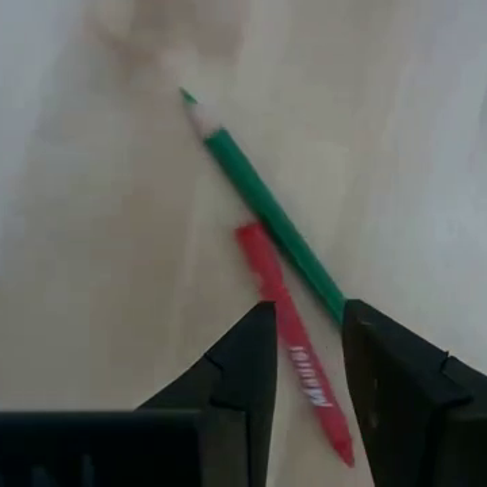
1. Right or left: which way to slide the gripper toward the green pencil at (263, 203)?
left
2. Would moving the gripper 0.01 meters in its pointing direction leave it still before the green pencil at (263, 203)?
yes
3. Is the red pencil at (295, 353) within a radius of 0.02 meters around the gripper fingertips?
no
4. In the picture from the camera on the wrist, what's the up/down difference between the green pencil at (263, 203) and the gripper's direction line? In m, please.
up 0.022
